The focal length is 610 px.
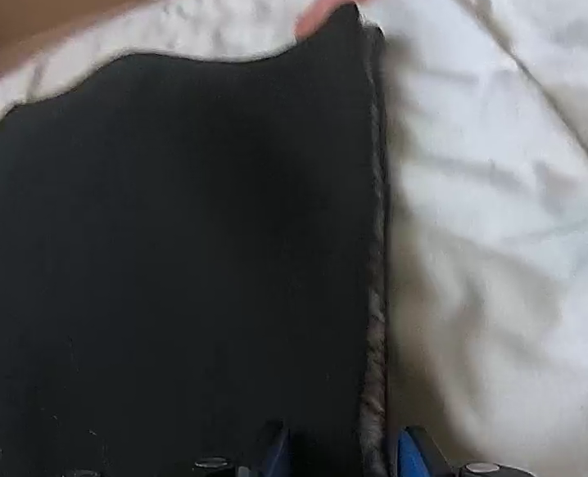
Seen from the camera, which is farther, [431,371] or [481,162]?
[481,162]

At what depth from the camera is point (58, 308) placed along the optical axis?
0.669ft

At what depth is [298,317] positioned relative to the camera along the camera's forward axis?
0.167 metres

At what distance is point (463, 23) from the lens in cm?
26.2

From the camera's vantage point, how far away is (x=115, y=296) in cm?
19.4

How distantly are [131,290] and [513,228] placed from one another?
12.7 centimetres

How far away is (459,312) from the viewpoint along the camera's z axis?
7.24 inches

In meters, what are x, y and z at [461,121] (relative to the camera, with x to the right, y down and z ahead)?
(0.065, -0.047, 0.230)

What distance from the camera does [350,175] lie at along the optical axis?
22.2 centimetres

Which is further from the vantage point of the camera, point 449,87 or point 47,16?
point 47,16

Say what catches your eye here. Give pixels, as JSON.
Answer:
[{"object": "black garment", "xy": [145, 248]}]

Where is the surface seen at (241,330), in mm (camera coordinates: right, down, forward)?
(-15, 26, 170)

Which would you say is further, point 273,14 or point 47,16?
point 47,16

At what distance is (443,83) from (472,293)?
10.4 cm

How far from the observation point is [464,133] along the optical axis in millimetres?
226

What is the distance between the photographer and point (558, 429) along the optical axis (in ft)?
0.480

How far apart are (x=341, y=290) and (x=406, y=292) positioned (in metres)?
0.033

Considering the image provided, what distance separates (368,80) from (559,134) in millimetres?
84
